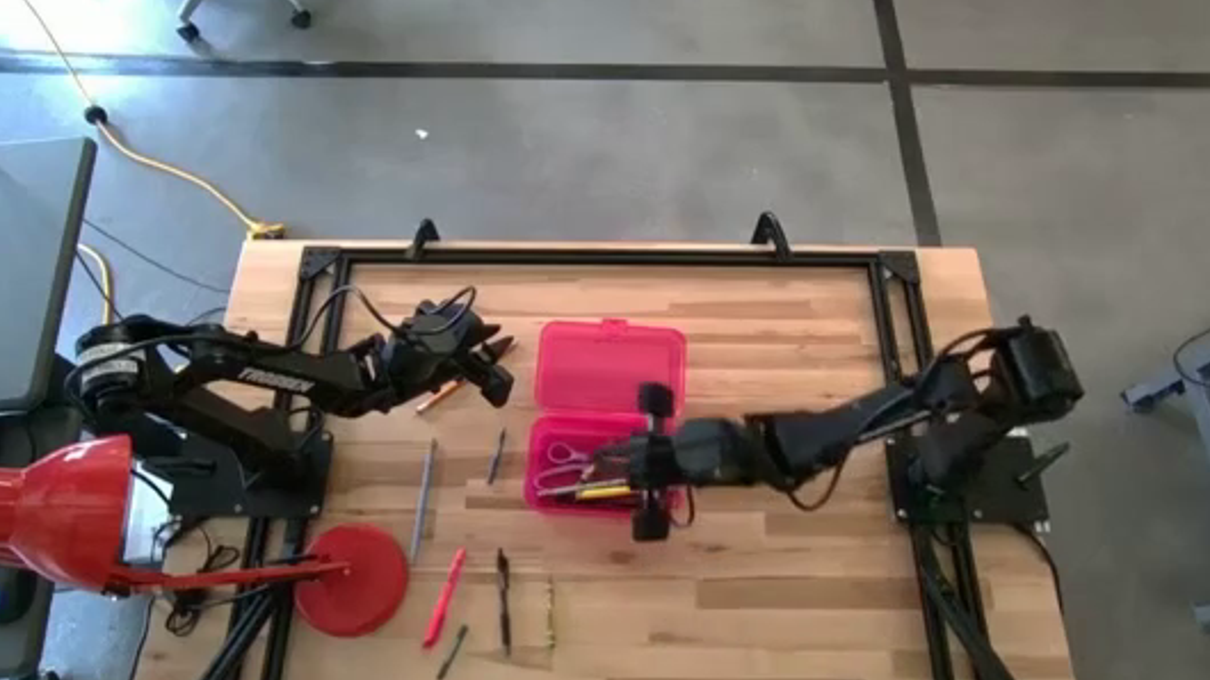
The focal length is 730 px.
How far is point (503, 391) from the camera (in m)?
0.955
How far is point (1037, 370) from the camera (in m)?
0.674
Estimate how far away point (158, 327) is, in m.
0.725
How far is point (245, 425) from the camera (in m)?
0.867
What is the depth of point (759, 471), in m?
0.775
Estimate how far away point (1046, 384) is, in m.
0.666
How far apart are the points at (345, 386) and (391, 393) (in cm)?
5.4
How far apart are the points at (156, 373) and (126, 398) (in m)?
0.043
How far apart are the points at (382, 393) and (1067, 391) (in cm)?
71.4
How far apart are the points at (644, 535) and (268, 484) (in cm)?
50.2
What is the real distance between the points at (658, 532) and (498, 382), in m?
0.284
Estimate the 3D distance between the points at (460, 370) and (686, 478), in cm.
34.0
